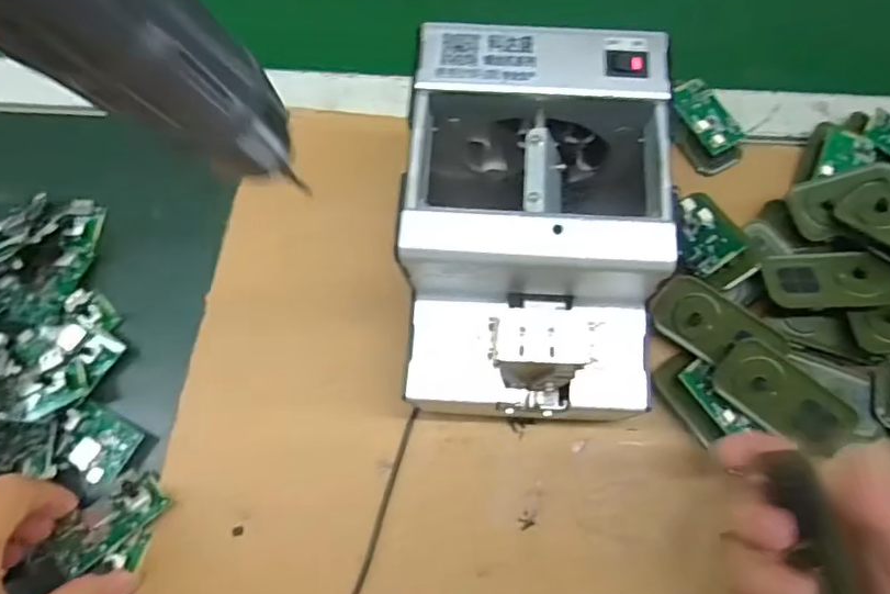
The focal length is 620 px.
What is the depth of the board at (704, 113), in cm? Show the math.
Edge pixels: (680, 83), (731, 151)
Real size ≈ 6.2 cm
Size in the image = √((731 − 680)² + (151 − 83)²) = 85 px
Depth = focal length × real size ÷ size in the image = 620 × 6.2 ÷ 85 = 45.2 cm
